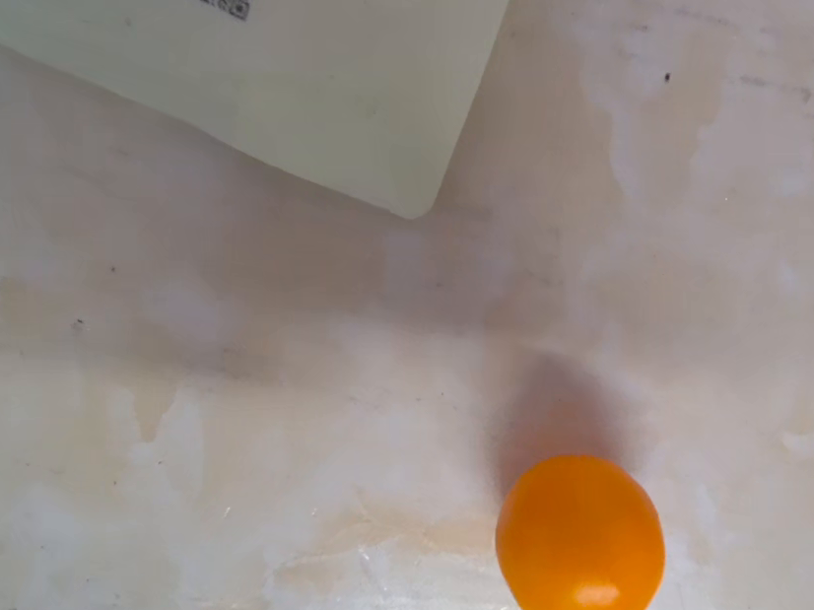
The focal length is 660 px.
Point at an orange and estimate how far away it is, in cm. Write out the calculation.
Pixel: (578, 525)
Edge pixels: (507, 584), (654, 510)
Size in the image = √((654 - 507)² + (584 - 510)²) = 165 px
Actual size ≈ 3.1 cm
Depth = focal length × actual size / size in the image = 660 × 3.1 / 165 = 12.4 cm
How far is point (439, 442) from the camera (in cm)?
14.3
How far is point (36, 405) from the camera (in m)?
0.134
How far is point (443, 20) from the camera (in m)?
0.115
